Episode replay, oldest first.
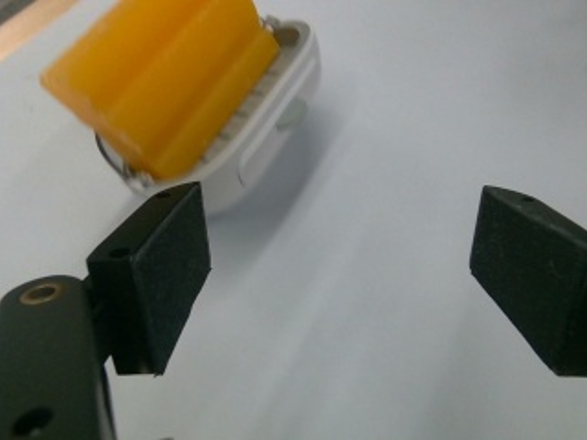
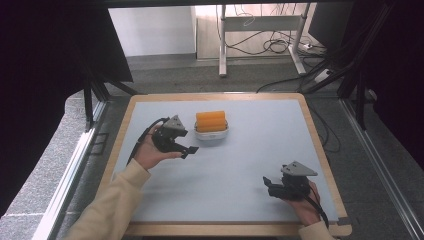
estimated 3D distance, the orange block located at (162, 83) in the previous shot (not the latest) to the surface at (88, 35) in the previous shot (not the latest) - 0.033 metres
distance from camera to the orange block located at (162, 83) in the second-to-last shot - 0.185 metres
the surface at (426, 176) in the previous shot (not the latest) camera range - 0.236 metres
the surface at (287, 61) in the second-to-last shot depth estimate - 0.225 metres
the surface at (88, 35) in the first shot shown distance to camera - 0.171 metres
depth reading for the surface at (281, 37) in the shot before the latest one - 0.231 metres
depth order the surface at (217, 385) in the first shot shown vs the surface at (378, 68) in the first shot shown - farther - The surface at (378, 68) in the first shot shown
